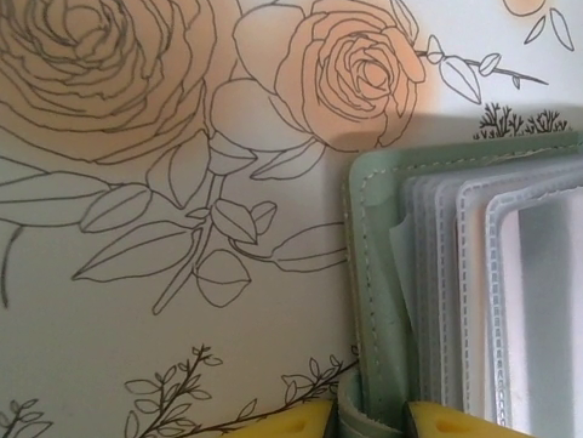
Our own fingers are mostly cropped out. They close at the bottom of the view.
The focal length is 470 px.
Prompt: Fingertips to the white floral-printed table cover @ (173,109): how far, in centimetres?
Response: 6.7

